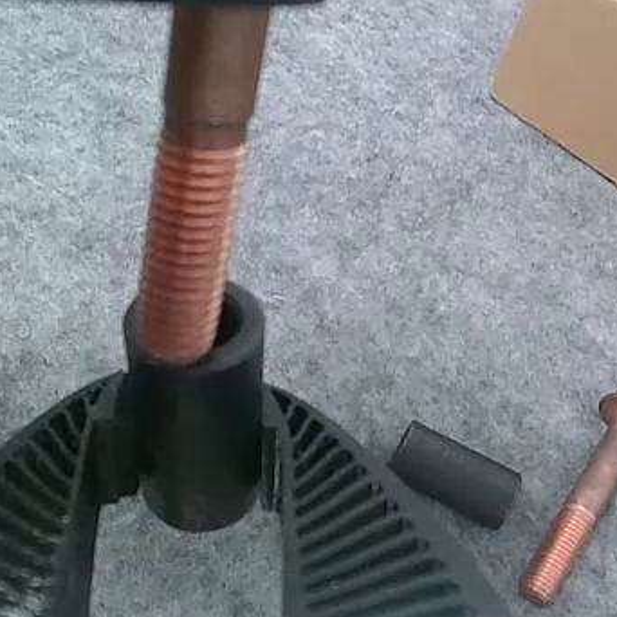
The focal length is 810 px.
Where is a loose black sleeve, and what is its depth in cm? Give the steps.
Location: (457, 469)
Edge pixels: (397, 446), (510, 505)
Size in the image = sqrt((510 - 397)**2 + (505 - 446)**2) = 127 px
Physical size ~ 3.4 cm
Distance = focal length * physical size / size in the image = 810 * 3.4 / 127 = 21.7 cm
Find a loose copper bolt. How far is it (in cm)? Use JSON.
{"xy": [592, 489], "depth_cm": 23.6}
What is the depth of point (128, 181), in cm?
30.1
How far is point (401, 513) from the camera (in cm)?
9.7
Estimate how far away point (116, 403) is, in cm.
12.1
